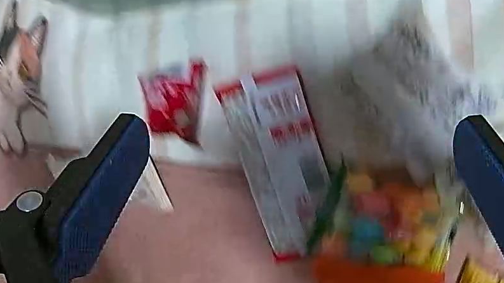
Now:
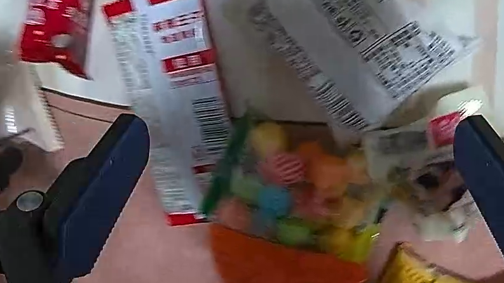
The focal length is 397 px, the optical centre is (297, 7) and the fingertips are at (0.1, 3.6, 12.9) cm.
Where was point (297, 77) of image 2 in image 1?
[381, 134]
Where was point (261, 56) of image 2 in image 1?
[352, 120]
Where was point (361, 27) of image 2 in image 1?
[427, 90]
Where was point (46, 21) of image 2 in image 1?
[164, 103]
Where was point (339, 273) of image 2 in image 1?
out of view
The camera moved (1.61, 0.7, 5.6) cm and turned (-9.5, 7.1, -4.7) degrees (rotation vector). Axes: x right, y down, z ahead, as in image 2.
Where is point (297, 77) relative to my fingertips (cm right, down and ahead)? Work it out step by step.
Same point in image 1: (381, 134)
Lens distortion: too large to triangulate
Depth ≈ 18.0 cm
Right of the camera = (x − centre x) × depth / focal length = (297 − 297) × 18.0 / 397 = 0.0 cm
Down from the camera = (y − centre y) × depth / focal length = (77 − 7) × 18.0 / 397 = 3.2 cm
Offset = (right, down, depth) − fingertips = (0.0, 3.2, 18.0) − (0.1, 3.6, 12.9) = (-0.1, -0.4, 5.1) cm
Between the fingers? no
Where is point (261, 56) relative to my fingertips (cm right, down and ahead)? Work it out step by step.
Same point in image 1: (352, 120)
Lens distortion: too large to triangulate
Depth ≈ 18.4 cm
Right of the camera = (x − centre x) × depth / focal length = (261 − 297) × 18.4 / 397 = -1.7 cm
Down from the camera = (y − centre y) × depth / focal length = (56 − 7) × 18.4 / 397 = 2.3 cm
Offset = (right, down, depth) − fingertips = (-1.7, 2.3, 18.4) − (0.1, 3.6, 12.9) = (-1.8, -1.3, 5.5) cm
Between the fingers? no
